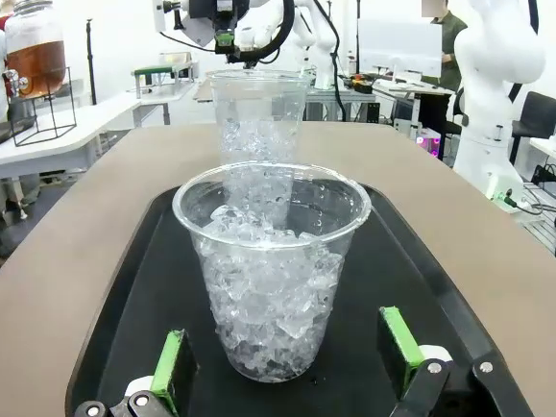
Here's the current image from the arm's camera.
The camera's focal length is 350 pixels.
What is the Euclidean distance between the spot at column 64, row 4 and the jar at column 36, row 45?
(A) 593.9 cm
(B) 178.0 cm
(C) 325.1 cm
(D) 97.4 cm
C
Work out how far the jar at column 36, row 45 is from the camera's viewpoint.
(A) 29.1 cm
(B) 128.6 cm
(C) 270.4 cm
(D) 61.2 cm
D
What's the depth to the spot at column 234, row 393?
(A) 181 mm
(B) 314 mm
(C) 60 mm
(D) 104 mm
A
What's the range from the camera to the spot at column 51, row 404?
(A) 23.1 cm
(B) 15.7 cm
B
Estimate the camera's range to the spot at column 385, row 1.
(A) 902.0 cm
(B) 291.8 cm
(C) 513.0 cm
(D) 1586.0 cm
B
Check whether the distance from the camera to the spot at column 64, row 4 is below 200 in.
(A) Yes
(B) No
A
